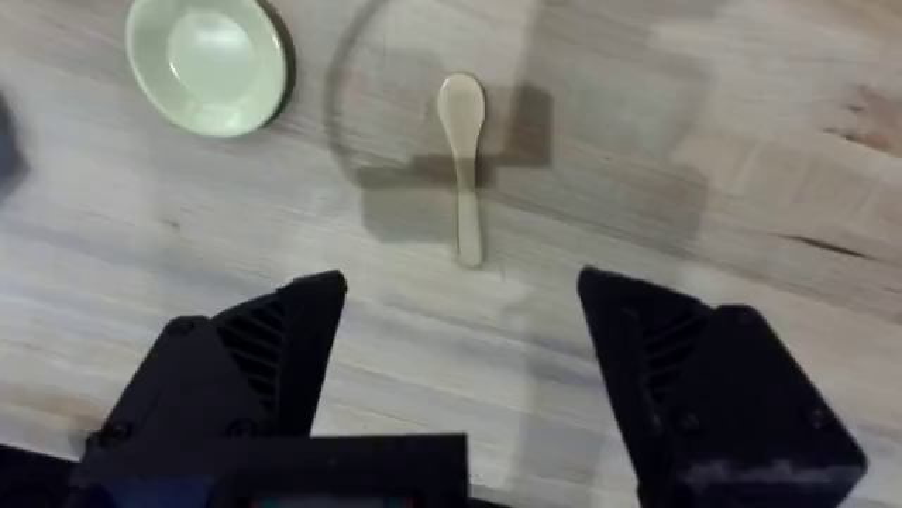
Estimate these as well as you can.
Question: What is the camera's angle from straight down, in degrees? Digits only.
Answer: 27

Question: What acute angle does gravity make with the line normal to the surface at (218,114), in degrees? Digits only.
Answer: 23

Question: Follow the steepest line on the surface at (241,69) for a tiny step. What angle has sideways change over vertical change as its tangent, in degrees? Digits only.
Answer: 88

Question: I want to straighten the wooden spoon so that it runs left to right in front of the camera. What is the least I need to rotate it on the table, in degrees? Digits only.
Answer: 88

